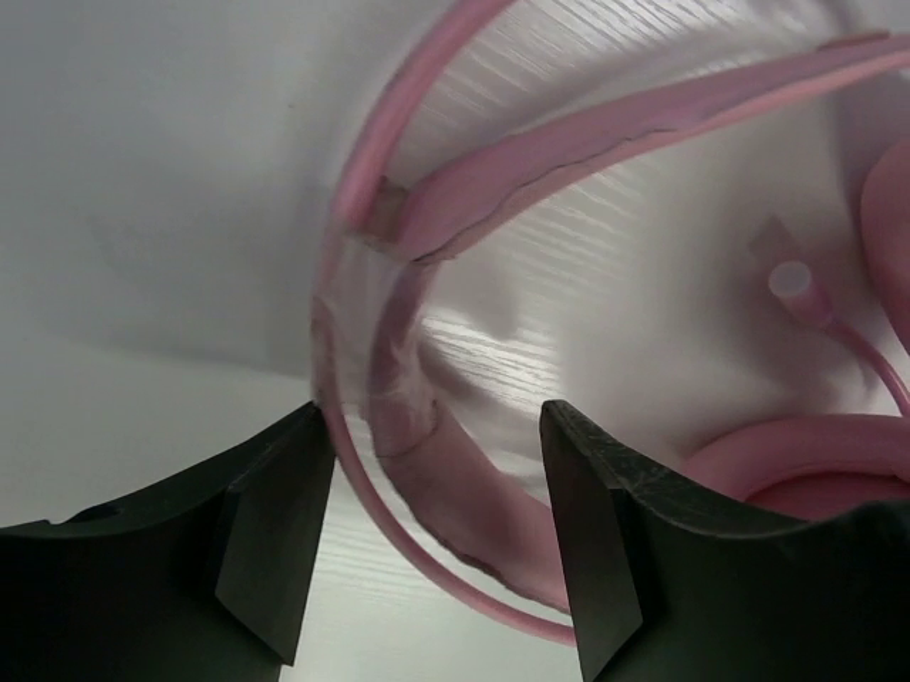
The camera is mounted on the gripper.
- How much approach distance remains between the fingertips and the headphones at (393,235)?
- 2.2 cm
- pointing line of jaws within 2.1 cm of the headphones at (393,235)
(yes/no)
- No
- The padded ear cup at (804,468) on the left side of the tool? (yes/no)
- No
